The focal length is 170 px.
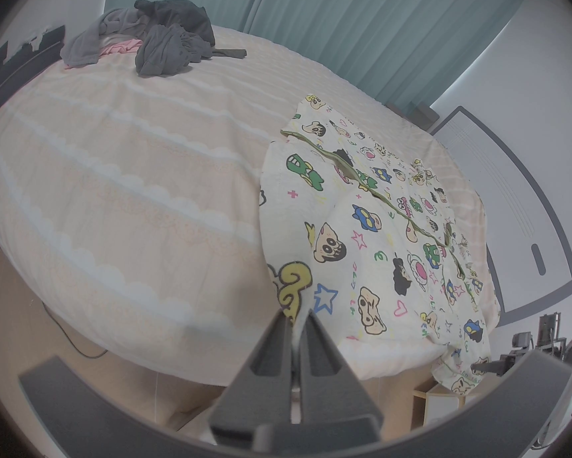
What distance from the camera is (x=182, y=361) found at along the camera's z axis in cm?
9.7

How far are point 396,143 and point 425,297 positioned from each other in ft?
1.83

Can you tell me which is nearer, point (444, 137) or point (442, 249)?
point (442, 249)

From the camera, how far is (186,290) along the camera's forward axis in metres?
0.11

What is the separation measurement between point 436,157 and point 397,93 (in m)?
1.09

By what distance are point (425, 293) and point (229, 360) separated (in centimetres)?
27.0

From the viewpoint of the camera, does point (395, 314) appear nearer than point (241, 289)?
No

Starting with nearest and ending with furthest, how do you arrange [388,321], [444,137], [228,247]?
[228,247] < [388,321] < [444,137]

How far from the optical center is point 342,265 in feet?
0.52

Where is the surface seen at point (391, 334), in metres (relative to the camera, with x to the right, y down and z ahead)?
(0.117, 0.121, 0.158)

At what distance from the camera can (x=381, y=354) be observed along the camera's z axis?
149mm

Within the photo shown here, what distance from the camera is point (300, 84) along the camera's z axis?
414 mm

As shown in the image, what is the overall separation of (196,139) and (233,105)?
0.11 m

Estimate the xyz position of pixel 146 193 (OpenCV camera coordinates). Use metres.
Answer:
(-0.122, -0.030, 0.125)

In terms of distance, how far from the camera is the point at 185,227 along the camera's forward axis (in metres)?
0.13

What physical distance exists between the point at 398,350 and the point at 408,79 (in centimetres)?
194.3

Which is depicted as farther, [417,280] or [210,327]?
[417,280]

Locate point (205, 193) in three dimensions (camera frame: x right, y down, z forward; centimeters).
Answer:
(-7.4, -3.2, 14.9)

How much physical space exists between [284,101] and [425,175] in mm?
444

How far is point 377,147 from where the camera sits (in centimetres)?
37.9

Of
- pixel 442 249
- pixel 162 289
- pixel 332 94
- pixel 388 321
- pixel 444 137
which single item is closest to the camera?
pixel 162 289

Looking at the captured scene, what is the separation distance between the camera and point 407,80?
989 mm

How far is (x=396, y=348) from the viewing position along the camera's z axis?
156mm
